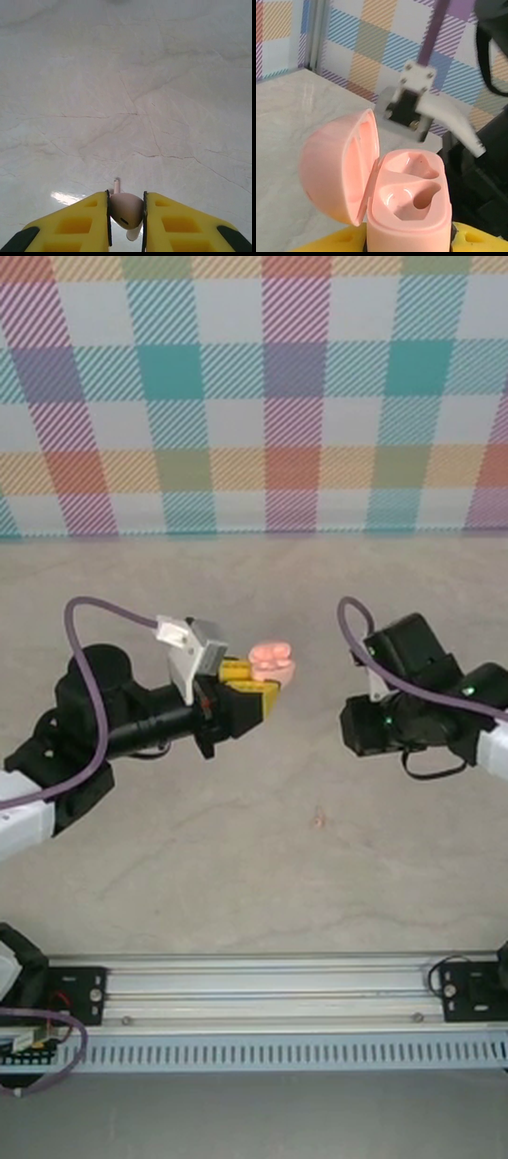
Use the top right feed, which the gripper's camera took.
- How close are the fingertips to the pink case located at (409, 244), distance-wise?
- 33 mm
